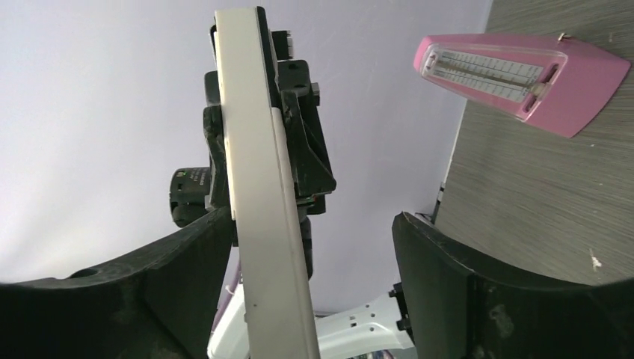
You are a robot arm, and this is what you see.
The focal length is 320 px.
[request] Sanity check: how long is the pink metronome @ <546, 78> really?
[reply] 191 mm.
[request] depth from camera for the pink metronome @ <546, 78>
[reply] 350 mm.
